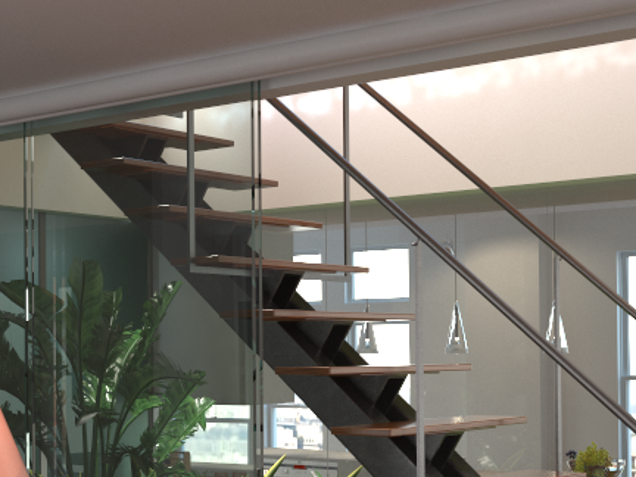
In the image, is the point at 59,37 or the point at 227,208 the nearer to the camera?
the point at 59,37

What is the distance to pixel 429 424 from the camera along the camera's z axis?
12.1 ft

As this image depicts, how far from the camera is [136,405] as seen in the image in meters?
3.71

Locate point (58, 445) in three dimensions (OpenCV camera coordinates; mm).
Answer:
(-786, 625, 3900)

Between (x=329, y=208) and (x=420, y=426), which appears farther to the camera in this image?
(x=329, y=208)

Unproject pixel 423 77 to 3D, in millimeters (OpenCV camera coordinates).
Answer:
(474, -724, 5973)

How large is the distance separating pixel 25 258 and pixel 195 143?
30.4 inches

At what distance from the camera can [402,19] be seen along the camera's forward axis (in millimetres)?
3151

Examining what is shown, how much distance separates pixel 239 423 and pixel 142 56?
39.8 inches

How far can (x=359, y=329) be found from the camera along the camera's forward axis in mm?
6275

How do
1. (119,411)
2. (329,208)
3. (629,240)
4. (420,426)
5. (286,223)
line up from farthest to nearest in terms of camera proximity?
(329,208) → (629,240) → (286,223) → (119,411) → (420,426)

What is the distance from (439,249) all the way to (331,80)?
526 mm

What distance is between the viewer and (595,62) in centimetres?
547

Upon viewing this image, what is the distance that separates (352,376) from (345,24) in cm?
122

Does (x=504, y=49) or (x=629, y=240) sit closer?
(x=504, y=49)

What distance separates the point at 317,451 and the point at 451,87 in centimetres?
188

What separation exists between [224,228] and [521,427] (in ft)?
8.54

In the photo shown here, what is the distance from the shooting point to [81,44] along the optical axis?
3354mm

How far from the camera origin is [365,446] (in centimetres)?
383

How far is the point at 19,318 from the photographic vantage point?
4035 mm

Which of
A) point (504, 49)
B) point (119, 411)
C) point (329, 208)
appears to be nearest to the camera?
point (504, 49)

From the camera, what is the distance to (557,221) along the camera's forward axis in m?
5.68

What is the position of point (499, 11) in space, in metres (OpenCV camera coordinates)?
(0.40, -0.50, 2.96)
